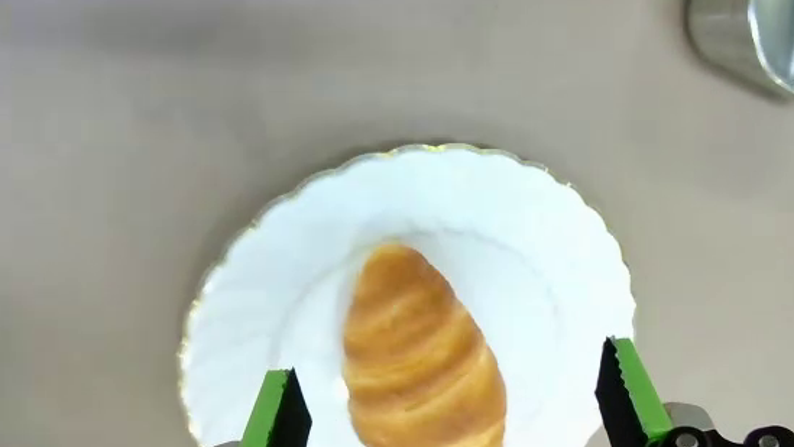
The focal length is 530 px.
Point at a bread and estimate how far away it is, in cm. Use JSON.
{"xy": [425, 385], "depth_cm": 20.4}
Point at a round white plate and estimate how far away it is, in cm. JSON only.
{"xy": [528, 256], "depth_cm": 23.6}
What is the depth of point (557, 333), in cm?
25.4
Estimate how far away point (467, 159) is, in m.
0.211
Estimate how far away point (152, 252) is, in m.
0.205
